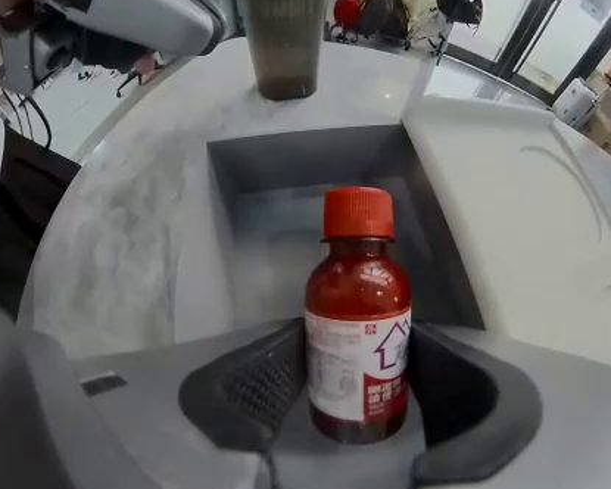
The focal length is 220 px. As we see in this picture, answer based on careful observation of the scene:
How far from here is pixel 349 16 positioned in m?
1.40

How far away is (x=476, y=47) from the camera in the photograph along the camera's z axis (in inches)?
50.86

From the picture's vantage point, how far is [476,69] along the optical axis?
147.3 cm

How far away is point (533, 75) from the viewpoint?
1.14 meters

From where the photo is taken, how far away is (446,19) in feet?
3.29

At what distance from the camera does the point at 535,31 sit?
2.538 ft

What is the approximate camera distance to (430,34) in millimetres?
1181

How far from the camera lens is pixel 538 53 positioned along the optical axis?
0.93 meters
